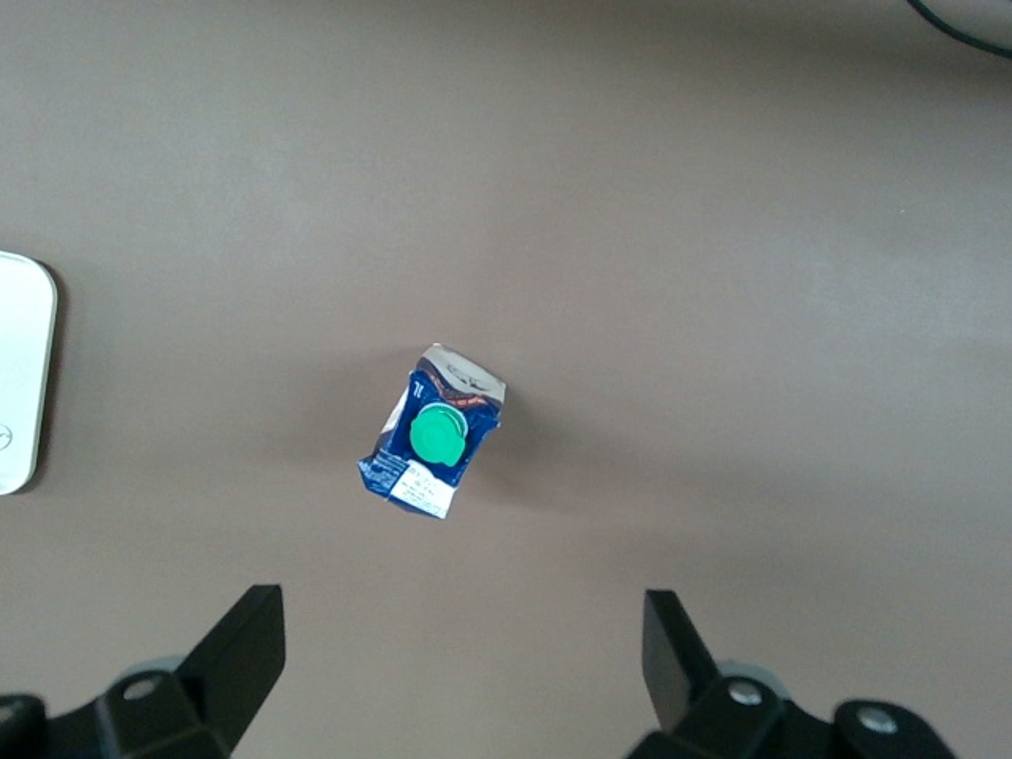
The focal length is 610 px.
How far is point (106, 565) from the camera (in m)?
0.576
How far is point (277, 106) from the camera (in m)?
0.523
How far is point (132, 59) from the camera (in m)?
0.518
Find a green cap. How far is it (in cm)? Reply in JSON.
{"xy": [440, 426], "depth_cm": 35.8}
